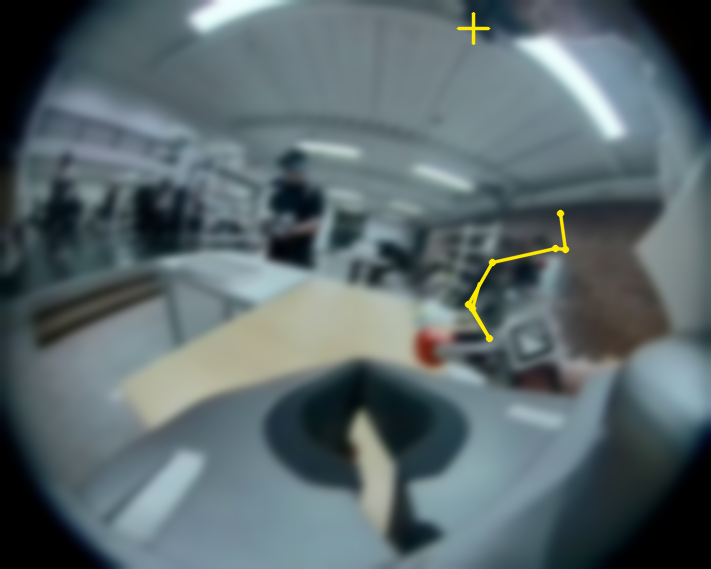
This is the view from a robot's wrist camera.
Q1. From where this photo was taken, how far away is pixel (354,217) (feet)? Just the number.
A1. 17.2

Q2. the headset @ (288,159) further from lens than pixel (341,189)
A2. no

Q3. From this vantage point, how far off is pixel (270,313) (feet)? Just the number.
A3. 1.6

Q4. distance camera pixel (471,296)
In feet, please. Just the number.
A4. 4.4

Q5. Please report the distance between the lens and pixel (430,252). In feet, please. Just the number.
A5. 15.4

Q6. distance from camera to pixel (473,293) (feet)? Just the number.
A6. 4.4

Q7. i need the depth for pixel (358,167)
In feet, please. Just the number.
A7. 12.3

